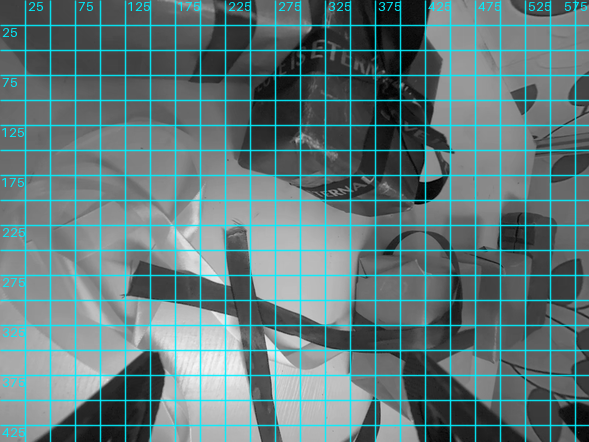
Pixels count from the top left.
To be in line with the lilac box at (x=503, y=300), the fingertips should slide 30 centimeters to the right.
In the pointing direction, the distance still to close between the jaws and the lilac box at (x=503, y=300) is 20 centimeters.
